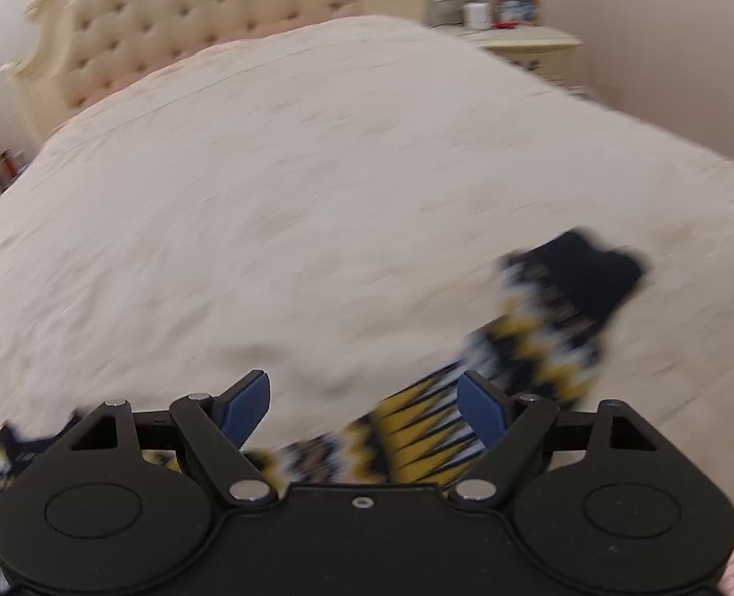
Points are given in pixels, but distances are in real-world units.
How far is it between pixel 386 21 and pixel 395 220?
2.991ft

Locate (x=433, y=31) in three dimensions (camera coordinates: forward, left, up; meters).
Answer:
(0.824, -0.177, 0.701)

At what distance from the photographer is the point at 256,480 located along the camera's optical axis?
60mm

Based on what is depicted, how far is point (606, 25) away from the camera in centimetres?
99.2

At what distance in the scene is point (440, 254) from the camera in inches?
13.85

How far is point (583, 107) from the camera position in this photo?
45.3cm

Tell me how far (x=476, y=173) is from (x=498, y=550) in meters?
0.435

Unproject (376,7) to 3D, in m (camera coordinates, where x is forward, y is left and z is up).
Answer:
(1.081, -0.035, 1.031)

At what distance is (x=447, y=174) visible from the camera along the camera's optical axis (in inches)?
17.25

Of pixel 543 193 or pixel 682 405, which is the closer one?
pixel 682 405

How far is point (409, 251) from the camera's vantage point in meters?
0.370

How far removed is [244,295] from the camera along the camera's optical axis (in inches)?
15.22

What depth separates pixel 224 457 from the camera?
67 mm

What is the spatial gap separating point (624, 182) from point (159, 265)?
546mm

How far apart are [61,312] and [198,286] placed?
0.848 ft

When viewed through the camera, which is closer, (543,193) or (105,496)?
(105,496)
